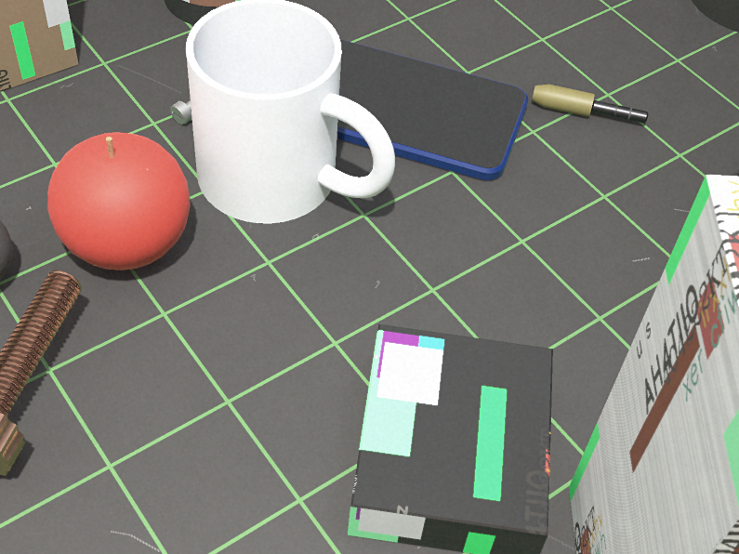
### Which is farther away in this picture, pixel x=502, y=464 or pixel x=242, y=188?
pixel x=242, y=188

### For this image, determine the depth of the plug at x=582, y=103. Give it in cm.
57.5 cm

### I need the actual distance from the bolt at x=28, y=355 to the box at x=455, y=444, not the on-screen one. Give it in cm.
17.6 cm

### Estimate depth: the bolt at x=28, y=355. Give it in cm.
44.0 cm

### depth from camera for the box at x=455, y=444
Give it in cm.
42.3 cm

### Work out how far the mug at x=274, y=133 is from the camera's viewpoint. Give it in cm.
47.6 cm

